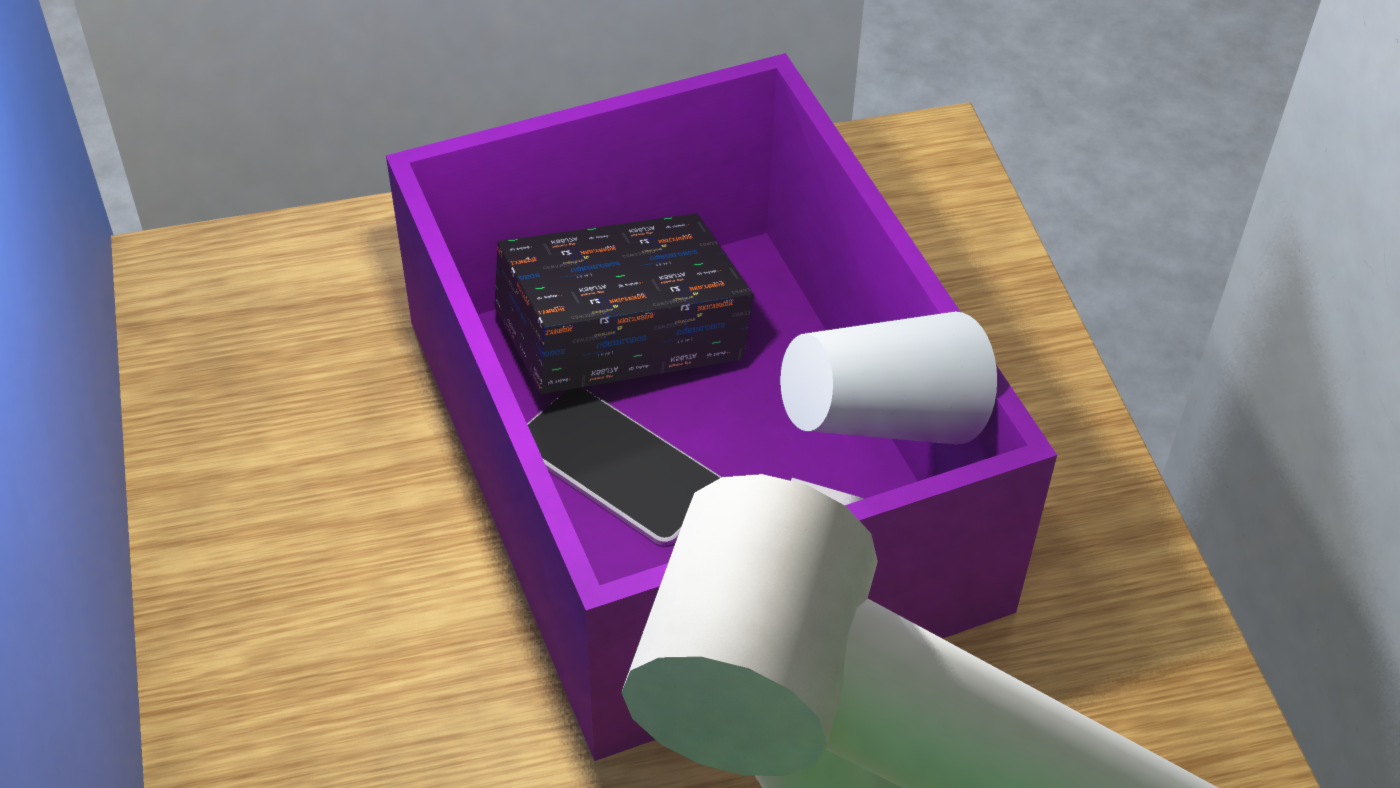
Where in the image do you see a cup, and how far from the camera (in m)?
(893, 379), 1.111 m

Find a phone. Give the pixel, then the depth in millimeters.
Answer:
(619, 463), 1306 millimeters

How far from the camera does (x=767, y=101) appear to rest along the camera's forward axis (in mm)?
1361

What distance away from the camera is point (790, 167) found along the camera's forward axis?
1372 millimetres

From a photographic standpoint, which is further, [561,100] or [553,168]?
[561,100]

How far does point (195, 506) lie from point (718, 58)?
2.658ft

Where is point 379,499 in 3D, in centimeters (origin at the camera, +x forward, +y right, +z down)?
(129.6, -22.3, 7.4)

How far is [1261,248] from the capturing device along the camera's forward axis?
1.787 meters

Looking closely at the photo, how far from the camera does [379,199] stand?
148.9 centimetres

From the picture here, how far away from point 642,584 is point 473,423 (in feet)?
0.804

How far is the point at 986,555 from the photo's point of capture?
1.170 metres

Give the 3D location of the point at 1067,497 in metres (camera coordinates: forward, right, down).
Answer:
(1.306, 0.258, 0.073)

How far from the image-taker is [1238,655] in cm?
122.4

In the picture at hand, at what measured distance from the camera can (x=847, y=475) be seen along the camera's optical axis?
4.305ft

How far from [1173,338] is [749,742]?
1.967m

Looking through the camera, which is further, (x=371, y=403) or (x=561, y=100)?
(x=561, y=100)

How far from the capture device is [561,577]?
3.555 feet

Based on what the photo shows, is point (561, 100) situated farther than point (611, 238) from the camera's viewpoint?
Yes

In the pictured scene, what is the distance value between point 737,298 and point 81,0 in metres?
0.719
